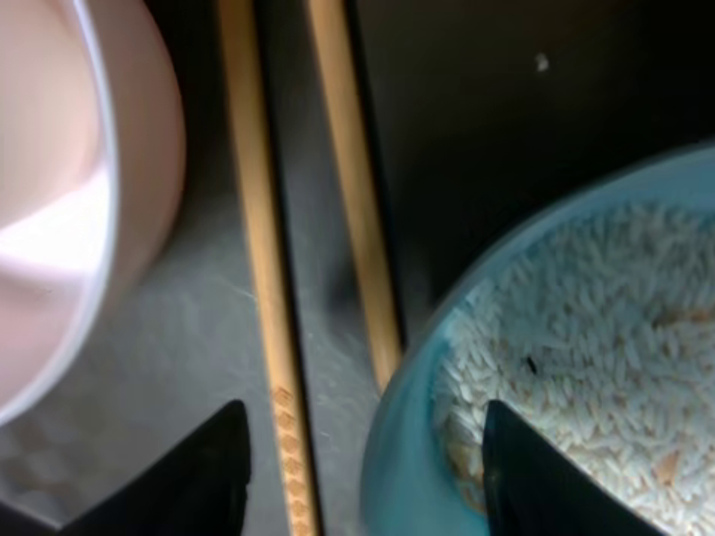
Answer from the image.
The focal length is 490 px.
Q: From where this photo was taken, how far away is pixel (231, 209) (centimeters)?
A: about 11.9 centimeters
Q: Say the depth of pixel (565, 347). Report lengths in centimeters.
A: about 11.2 centimeters
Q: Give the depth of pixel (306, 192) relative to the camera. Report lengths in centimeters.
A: about 11.5 centimeters
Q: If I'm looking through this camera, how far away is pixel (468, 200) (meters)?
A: about 0.111 meters
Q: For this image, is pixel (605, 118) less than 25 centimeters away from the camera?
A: yes
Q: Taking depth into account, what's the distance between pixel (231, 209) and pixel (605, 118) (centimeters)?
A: about 8.7 centimeters
